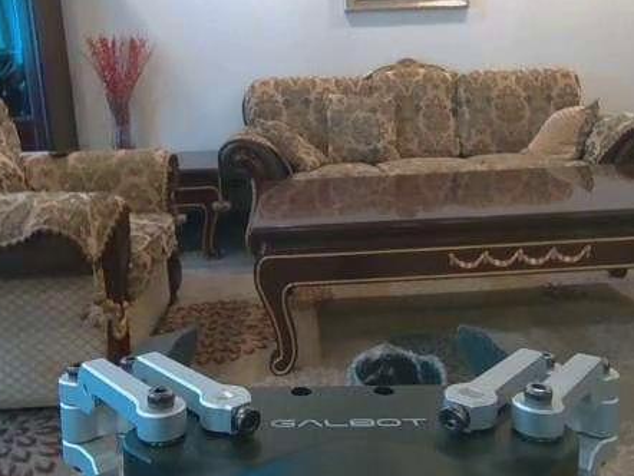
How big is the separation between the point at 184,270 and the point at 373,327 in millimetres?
1176

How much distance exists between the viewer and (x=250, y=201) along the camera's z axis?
312.7 centimetres

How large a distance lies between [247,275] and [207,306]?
0.359 meters

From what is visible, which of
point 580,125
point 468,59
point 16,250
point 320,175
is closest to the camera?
point 16,250

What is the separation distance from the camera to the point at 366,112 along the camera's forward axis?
3318 mm

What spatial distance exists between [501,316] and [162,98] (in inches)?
99.89

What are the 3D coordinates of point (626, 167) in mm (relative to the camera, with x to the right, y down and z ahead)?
(1423, -329, 2619)

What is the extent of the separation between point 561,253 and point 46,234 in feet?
5.005

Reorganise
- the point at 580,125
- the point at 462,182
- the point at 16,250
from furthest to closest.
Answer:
the point at 580,125
the point at 462,182
the point at 16,250

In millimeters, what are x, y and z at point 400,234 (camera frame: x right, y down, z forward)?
(261, -13, 1784)

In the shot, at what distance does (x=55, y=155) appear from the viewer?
92.89 inches

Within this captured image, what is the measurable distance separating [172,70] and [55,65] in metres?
0.712

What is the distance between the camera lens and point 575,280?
263.6 centimetres

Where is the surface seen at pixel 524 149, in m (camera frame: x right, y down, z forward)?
(1.275, -0.546, 3.493)

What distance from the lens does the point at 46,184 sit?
2.115m

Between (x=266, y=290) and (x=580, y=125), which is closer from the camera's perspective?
(x=266, y=290)

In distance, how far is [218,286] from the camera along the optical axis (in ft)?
8.942

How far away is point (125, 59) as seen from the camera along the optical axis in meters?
3.488

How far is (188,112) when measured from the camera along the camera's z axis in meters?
3.686

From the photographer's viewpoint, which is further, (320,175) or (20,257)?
(320,175)

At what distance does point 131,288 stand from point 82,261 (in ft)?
1.240

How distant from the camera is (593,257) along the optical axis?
6.076ft

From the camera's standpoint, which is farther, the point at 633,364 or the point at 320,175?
the point at 320,175
